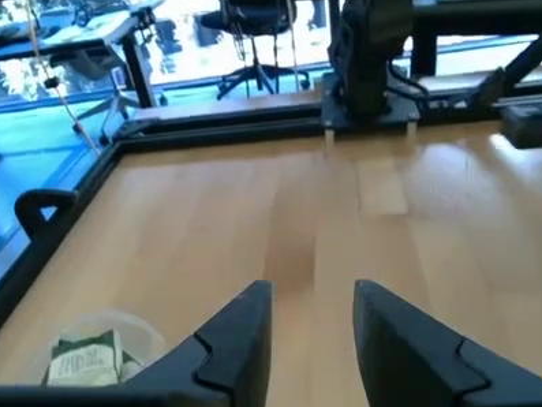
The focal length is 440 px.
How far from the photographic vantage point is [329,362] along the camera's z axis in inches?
12.74

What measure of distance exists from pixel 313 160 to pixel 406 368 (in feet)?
1.684

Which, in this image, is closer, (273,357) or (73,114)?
(273,357)

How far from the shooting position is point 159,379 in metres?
0.059

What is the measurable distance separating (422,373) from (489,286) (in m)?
0.343

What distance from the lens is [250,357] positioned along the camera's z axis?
7.2 centimetres

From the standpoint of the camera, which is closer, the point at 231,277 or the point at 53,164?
the point at 231,277

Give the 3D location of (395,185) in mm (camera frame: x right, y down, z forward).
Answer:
(140, -20, 507)

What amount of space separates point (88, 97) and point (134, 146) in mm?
2958

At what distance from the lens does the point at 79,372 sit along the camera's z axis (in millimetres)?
276

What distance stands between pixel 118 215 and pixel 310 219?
0.769 ft

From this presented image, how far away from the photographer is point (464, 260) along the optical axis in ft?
1.292

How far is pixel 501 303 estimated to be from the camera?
0.350 m

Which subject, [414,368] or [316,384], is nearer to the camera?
[414,368]

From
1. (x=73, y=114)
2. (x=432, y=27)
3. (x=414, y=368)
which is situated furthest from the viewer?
(x=73, y=114)

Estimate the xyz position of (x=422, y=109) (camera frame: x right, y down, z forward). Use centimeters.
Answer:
(20.7, -12.7, 61.5)

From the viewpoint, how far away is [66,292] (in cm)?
42.3

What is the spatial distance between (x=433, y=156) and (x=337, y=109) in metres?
0.153

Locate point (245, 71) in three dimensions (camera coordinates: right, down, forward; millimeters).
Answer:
(-183, -900, 3064)

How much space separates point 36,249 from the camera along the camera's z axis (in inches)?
18.36

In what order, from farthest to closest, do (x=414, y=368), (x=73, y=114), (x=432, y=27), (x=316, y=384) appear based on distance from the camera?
(x=73, y=114) > (x=432, y=27) > (x=316, y=384) > (x=414, y=368)

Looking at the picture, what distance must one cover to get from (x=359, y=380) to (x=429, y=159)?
12.65 inches

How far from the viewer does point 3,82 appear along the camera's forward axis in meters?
3.283
